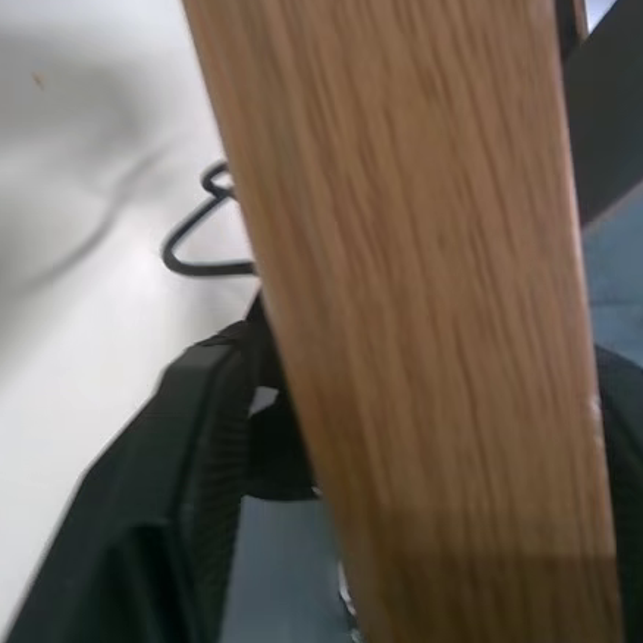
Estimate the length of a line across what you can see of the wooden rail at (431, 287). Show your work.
Physical span ≈ 3.6 cm
Opposite edges: (266, 306), (582, 270)
Apparent span = √((582 − 266)² + (306 − 270)²) = 318 px
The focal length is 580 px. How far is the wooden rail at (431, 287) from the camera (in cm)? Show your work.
Distance from the camera = focal length × physical span ÷ apparent span = 580 × 3.6 ÷ 318 = 6.6 cm
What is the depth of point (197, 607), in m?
0.066
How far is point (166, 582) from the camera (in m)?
0.064
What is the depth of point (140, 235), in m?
0.269
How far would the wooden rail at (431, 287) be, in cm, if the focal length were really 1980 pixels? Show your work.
Distance from the camera = focal length × physical span ÷ apparent span = 1980 × 3.6 ÷ 318 = 22.4 cm
